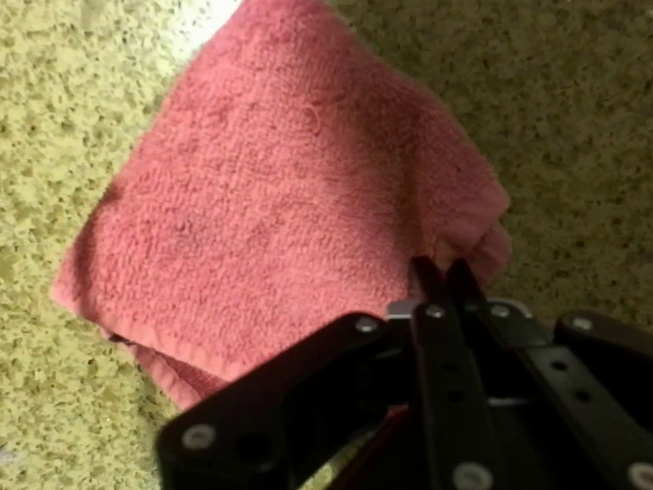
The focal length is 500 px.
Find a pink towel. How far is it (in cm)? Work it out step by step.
Pixel: (305, 175)
Opposite edges: (159, 385), (415, 83)
Size in pixels = √((415 − 159)² + (385 − 83)²) = 396 px
Actual size ≈ 16.0 cm
Depth = focal length × actual size / size in pixels = 500 × 16.0 / 396 = 20.2 cm
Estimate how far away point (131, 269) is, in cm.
19.5
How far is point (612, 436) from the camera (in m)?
0.077
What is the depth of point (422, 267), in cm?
16.1
